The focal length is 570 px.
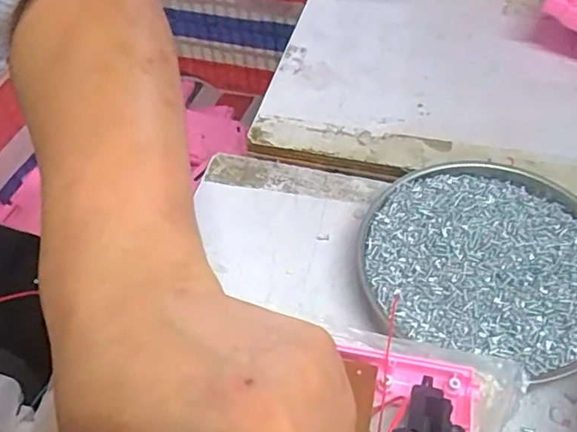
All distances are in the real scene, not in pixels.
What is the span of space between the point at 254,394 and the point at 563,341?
0.601 feet

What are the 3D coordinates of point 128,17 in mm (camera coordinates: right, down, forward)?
(-76, -94, 275)

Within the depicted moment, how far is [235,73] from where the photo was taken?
55.60 inches

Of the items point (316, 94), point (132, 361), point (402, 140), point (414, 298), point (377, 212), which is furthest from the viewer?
point (316, 94)

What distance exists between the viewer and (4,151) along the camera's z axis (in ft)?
3.35

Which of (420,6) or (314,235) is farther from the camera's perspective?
(420,6)

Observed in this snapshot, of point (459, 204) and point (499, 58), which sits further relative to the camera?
point (499, 58)

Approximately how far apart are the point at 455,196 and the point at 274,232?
11.3 cm

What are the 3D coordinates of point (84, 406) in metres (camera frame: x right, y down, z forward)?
(-0.058, 0.054, 0.165)

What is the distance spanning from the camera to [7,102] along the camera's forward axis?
3.264 ft

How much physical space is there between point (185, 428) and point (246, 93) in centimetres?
135.5

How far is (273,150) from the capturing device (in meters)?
0.38

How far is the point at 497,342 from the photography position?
0.912 feet

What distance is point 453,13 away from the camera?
0.46 metres

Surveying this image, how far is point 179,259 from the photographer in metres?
0.20

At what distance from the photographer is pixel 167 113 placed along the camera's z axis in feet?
0.82

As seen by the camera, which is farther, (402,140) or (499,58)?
(499,58)

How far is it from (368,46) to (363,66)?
2.7cm

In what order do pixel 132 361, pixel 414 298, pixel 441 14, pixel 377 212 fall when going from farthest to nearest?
pixel 441 14 → pixel 377 212 → pixel 414 298 → pixel 132 361

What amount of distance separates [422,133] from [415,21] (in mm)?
131

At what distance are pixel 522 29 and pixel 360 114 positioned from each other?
0.558 feet

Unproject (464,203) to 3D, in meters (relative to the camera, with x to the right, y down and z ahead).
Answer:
(0.102, -0.007, 0.328)

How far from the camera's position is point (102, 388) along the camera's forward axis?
165 mm
